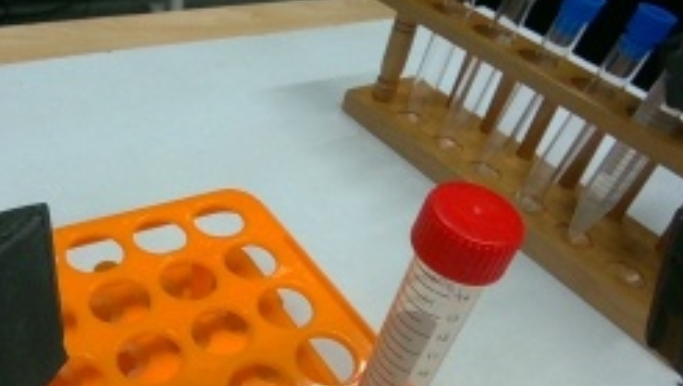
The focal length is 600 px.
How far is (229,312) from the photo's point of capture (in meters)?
0.183

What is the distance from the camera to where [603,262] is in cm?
30.5

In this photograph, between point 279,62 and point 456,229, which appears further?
point 279,62

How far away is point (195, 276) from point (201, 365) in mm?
40

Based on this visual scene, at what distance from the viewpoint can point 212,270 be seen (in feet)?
0.637

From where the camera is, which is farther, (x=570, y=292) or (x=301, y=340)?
(x=570, y=292)

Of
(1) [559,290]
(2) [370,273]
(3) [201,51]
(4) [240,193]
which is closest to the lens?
(4) [240,193]

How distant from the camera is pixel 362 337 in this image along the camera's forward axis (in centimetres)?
18.6

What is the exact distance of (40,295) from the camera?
7.8 cm

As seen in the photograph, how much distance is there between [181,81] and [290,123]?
0.078 m

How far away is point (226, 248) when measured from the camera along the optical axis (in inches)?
8.02

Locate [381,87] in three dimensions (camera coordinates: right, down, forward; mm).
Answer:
(24, -66, 384)

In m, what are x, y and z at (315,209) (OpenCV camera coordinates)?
(-0.014, 0.009, 0.310)

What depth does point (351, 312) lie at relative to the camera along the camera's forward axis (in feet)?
0.633

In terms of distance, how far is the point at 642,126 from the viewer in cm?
26.8

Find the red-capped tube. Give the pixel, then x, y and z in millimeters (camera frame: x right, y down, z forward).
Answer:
(437,306), at (20, 24, 128)

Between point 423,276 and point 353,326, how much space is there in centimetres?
6.8

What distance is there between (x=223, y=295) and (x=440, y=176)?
193 millimetres

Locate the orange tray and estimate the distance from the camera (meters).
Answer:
(195, 354), 0.167 meters
